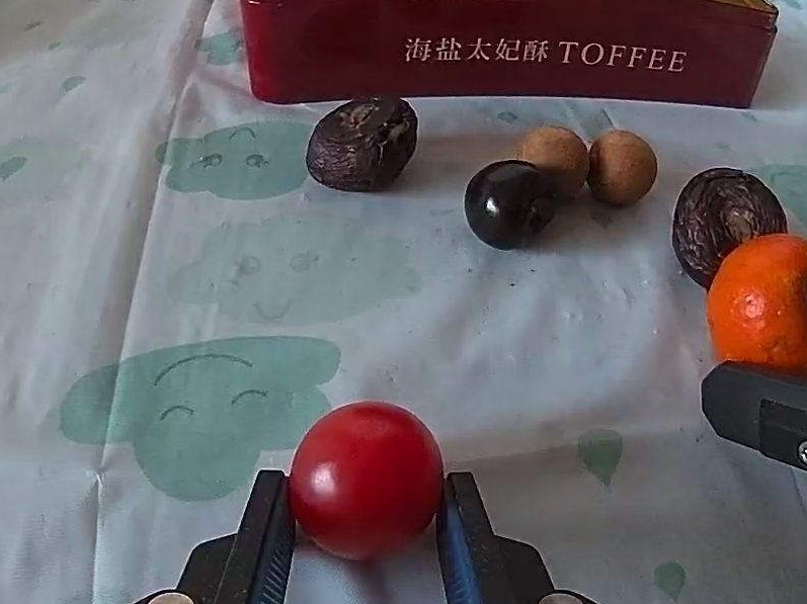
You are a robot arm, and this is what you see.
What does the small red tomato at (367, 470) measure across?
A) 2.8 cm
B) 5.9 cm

A

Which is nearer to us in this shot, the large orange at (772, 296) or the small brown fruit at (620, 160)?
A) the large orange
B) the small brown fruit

A

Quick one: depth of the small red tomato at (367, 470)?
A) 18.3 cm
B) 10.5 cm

B

